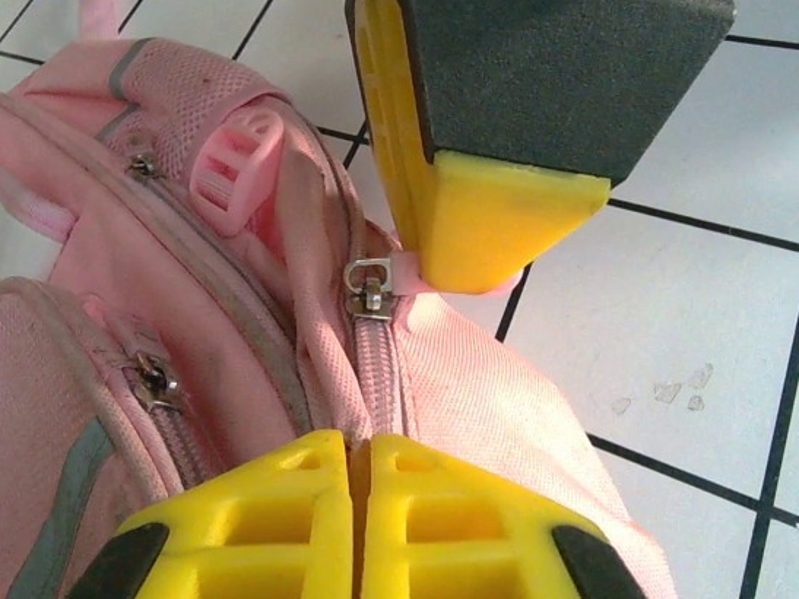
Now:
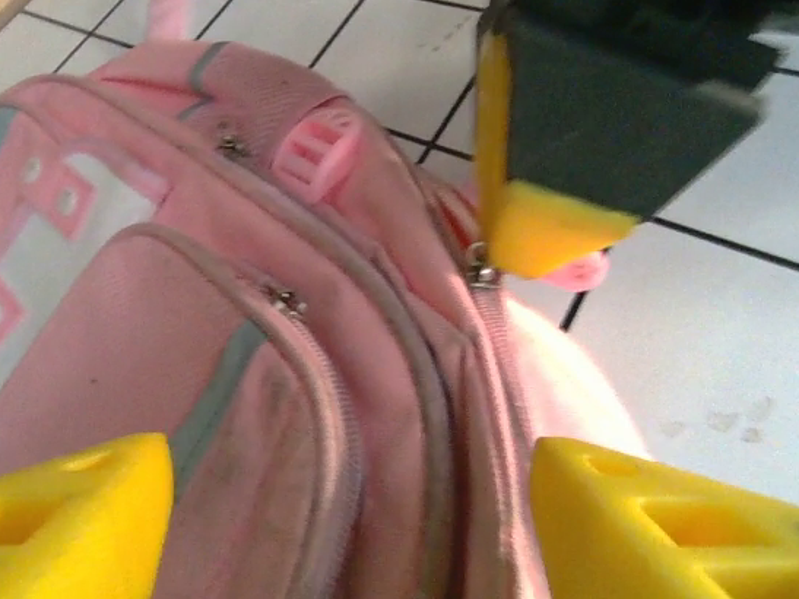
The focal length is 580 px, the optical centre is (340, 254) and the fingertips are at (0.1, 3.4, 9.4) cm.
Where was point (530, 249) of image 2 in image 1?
[477, 249]
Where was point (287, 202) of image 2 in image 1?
[189, 235]
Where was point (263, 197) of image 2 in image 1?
[163, 231]
